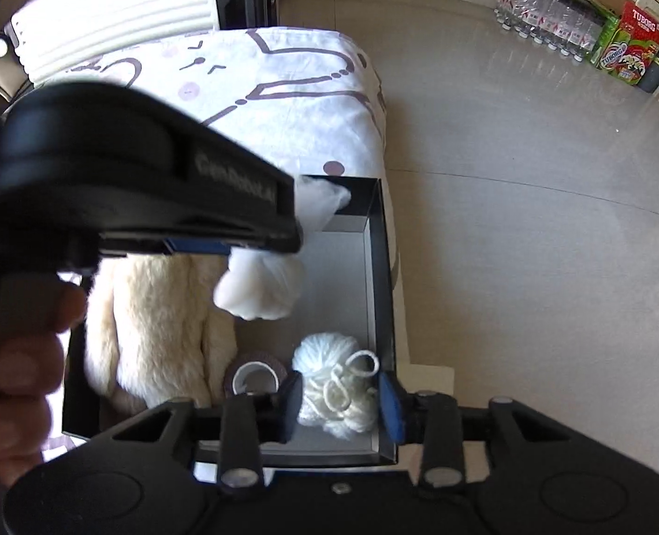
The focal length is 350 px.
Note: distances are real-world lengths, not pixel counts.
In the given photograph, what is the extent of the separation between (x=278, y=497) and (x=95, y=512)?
3.3 cm

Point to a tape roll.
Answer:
(256, 375)

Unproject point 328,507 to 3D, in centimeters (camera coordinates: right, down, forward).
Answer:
(-0.1, 3.9, 4.7)

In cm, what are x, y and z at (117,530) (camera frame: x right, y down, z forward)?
(-3.4, 3.9, 3.4)

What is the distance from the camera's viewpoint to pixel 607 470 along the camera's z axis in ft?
0.141

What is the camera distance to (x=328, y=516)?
4.5 centimetres

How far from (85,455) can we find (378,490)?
61 millimetres

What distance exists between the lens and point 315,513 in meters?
0.046

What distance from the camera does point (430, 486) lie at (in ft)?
0.165

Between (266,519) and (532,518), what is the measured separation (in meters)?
0.043

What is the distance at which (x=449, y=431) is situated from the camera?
0.070 meters

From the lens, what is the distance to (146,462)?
5.4 cm

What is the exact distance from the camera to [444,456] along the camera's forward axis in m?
0.060

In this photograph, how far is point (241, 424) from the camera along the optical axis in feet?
0.247
